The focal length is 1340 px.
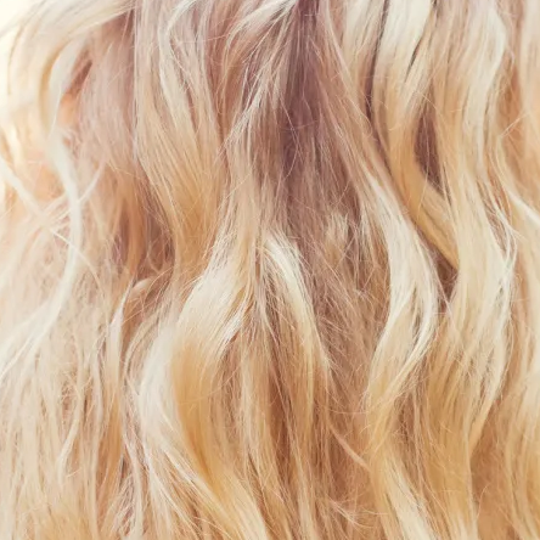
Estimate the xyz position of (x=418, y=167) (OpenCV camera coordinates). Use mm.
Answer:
(163, -112, 1461)

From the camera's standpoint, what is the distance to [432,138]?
4.84 feet

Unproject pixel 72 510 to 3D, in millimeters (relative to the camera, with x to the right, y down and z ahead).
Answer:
(-204, 247, 1425)

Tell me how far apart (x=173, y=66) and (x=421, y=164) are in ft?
0.97

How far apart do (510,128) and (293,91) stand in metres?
0.25

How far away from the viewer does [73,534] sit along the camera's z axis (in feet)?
4.68

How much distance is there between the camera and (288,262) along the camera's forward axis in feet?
4.68

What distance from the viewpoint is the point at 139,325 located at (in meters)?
1.46

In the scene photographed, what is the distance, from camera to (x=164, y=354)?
1.42 meters

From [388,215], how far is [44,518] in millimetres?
477

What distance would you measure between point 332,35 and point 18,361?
483 mm

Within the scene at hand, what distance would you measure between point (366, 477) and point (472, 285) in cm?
23

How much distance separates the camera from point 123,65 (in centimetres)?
149

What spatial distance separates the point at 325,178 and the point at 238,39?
177 mm

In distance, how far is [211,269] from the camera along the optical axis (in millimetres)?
1426

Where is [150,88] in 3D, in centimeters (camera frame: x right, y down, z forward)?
(-13, -20, 144)

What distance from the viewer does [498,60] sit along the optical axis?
1452 millimetres

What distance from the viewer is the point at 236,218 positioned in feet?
4.69
